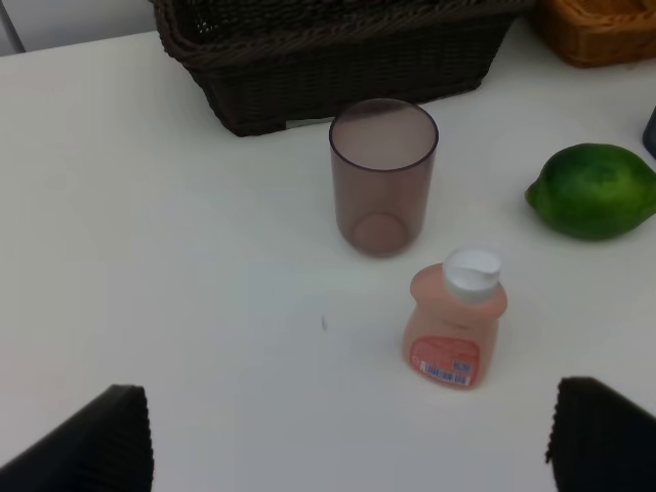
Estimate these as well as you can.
Q1. Where in the image do you see a mauve cup, and how far from the camera (in centimetres)?
A1. <382, 174>, 37 cm

Q2. Find the distance between the surface at <534, 429> and the surface at <18, 105>. I need it in centimetres. A rough figure will do.
A2. about 52 cm

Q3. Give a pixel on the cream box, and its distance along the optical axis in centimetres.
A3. no cream box visible

Q4. Find the dark brown basket and give the pixel.
A4. <338, 63>

